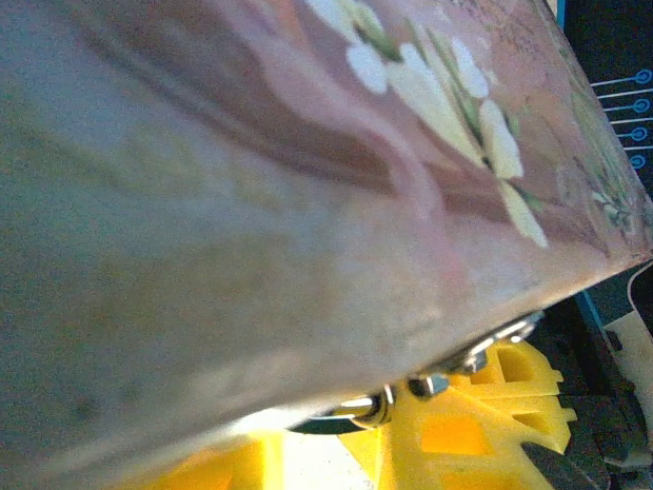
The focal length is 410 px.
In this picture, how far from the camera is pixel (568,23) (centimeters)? 58.6cm.
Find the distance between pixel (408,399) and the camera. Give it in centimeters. 7.5cm.
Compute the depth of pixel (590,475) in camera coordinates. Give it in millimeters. 113mm.
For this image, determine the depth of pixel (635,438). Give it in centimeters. 12.5cm.
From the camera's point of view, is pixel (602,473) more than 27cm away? No.
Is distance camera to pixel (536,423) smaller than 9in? Yes.
